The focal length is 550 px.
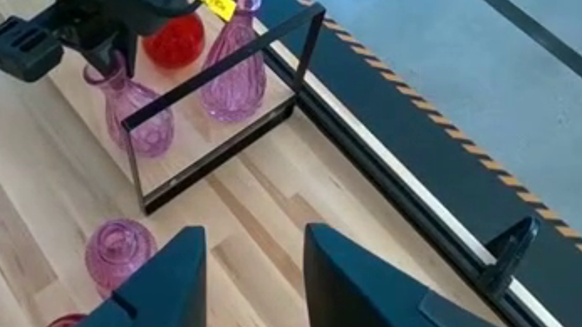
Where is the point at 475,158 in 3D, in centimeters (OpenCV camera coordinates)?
(51.9, -1.6, 165.9)

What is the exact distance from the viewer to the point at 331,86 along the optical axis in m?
1.695

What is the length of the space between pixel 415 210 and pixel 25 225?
15.62 inches

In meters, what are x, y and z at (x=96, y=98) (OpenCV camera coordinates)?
(-0.204, -0.069, 0.549)

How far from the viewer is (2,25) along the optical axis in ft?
1.125

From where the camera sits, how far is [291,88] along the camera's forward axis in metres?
0.585

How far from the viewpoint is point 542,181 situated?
5.499ft

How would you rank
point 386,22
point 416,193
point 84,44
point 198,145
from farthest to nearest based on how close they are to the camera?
1. point 386,22
2. point 416,193
3. point 198,145
4. point 84,44

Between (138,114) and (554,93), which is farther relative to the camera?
(554,93)

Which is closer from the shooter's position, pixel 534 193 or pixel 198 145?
pixel 198 145

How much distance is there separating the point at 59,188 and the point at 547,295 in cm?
133.5

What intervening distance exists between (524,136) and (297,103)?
130.3 centimetres

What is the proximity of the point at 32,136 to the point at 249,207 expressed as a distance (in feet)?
0.819

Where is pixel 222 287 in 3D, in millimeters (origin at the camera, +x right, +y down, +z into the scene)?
(-68, 120, 526)

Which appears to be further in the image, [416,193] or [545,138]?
[545,138]

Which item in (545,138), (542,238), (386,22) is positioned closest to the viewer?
(542,238)

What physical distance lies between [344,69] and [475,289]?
1244 mm

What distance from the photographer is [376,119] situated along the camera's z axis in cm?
166.7

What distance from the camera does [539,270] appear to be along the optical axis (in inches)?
60.02

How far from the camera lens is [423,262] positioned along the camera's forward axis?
1.876 feet

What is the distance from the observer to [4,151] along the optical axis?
550 millimetres

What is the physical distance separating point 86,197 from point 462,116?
1.412 m

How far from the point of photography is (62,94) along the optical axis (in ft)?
1.796
